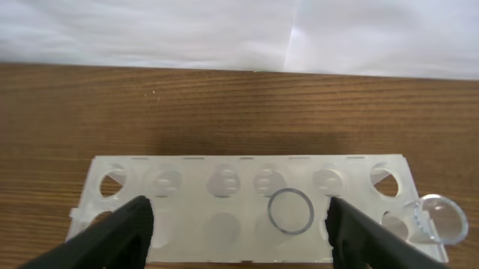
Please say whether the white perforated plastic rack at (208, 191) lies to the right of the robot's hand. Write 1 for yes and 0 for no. 0
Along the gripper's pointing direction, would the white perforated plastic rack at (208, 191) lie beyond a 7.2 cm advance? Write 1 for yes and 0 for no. 0
